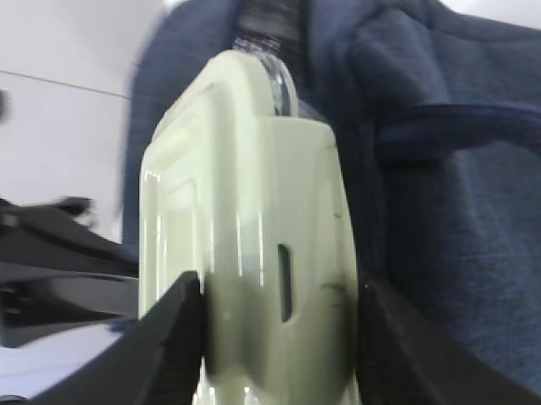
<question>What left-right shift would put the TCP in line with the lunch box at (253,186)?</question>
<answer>0.6 centimeters to the left</answer>
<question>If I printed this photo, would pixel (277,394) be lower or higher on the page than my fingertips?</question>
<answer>lower</answer>
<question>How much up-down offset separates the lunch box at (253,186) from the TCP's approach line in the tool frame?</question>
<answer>3.5 centimeters up</answer>
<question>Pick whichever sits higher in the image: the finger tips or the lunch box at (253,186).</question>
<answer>the lunch box at (253,186)</answer>
